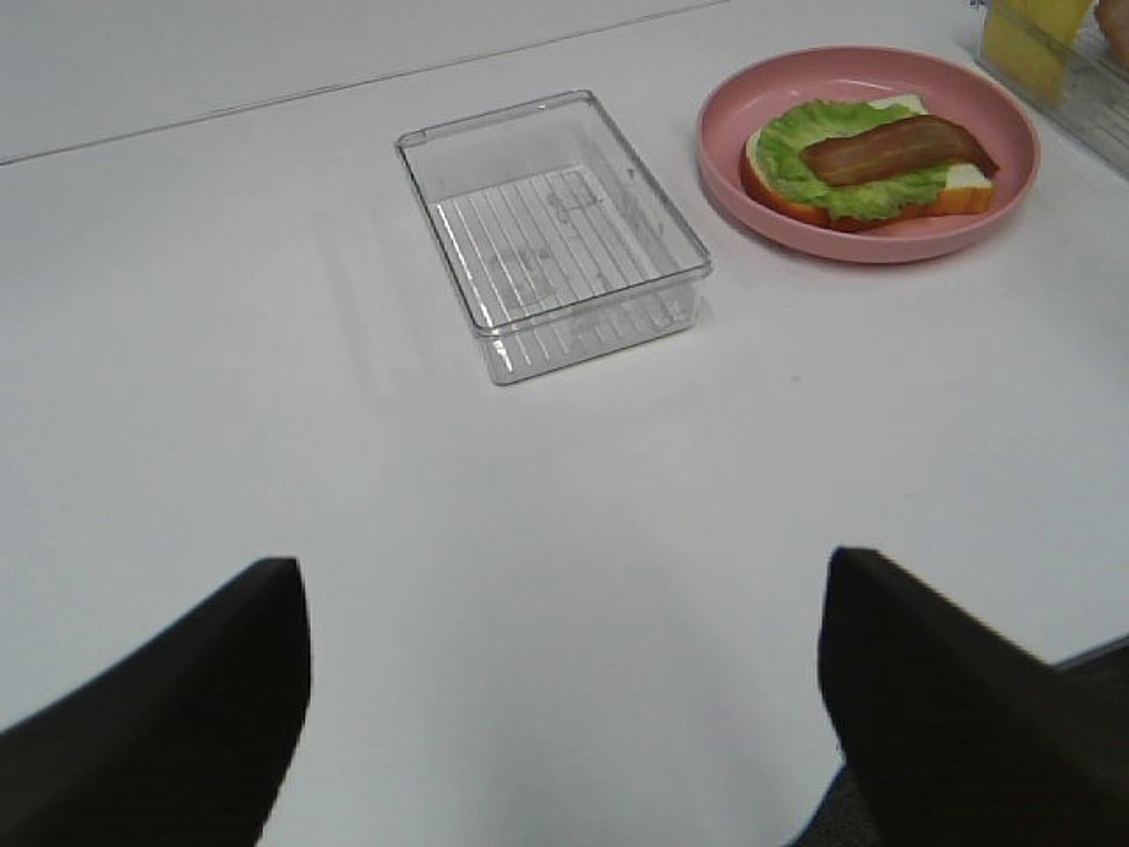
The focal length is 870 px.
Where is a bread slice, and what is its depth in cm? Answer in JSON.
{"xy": [965, 194], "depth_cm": 52.5}
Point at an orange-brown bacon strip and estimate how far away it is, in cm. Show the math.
Position in the image: (914, 142)
Endpoints: (801, 155), (977, 143)
Size in pixels = √((977 − 801)² + (155 − 143)²) = 176 px
Real size ≈ 10.9 cm
Depth = focal length × real size / size in pixels = 870 × 10.9 / 176 = 53.9 cm
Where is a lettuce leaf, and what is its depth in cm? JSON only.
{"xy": [814, 122], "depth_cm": 57.0}
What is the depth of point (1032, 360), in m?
0.47
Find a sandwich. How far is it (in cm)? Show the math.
Position in the image: (837, 166)
Endpoints: (741, 173), (987, 154)
Size in pixels = √((987 − 741)² + (173 − 154)²) = 247 px
Real size ≈ 15.1 cm
Depth = focal length × real size / size in pixels = 870 × 15.1 / 247 = 53.2 cm
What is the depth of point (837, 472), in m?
0.43
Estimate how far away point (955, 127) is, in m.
0.55
